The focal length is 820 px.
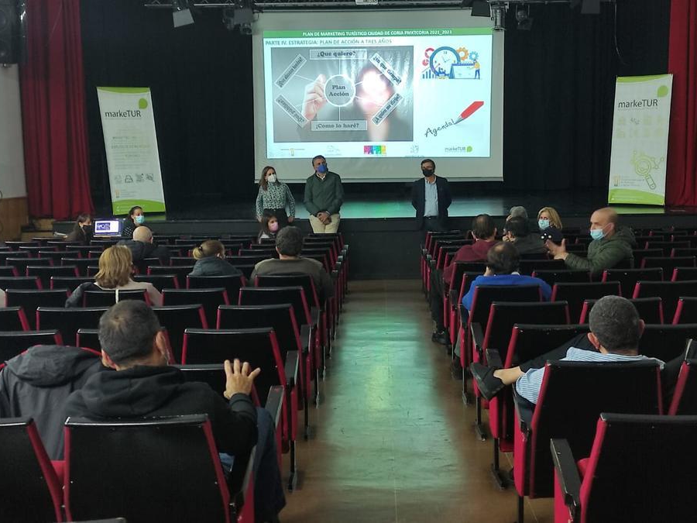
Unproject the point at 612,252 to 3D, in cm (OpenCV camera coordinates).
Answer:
(185, -7, 576)

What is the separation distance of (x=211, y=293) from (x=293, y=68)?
32.4 feet

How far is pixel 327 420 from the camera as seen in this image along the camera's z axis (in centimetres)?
475

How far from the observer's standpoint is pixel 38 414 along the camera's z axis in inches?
103

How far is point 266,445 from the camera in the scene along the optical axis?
272cm

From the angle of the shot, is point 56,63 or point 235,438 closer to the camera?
point 235,438

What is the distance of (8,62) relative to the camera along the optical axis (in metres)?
11.4

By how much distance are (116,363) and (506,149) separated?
14346 mm

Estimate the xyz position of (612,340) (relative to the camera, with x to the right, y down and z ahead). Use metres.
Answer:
(0.92, 0.27, 2.86)

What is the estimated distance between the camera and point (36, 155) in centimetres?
1341

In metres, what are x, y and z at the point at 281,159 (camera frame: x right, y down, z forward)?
(-1.16, -1.77, 14.20)

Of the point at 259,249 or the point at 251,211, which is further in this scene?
the point at 251,211

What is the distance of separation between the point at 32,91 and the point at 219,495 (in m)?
12.5

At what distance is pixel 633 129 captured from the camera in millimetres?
12951

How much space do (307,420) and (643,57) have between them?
482 inches

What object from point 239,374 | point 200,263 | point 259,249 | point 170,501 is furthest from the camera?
point 259,249

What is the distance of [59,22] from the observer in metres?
13.1

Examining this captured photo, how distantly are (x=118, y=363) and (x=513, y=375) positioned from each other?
1.57 m

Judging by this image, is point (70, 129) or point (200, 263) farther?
point (70, 129)

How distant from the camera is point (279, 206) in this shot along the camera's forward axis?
10.6 m

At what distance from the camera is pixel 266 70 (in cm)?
1401

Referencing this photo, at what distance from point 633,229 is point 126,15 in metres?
9.58

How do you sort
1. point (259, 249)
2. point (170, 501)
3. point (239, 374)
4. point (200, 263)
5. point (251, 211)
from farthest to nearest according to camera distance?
1. point (251, 211)
2. point (259, 249)
3. point (200, 263)
4. point (239, 374)
5. point (170, 501)
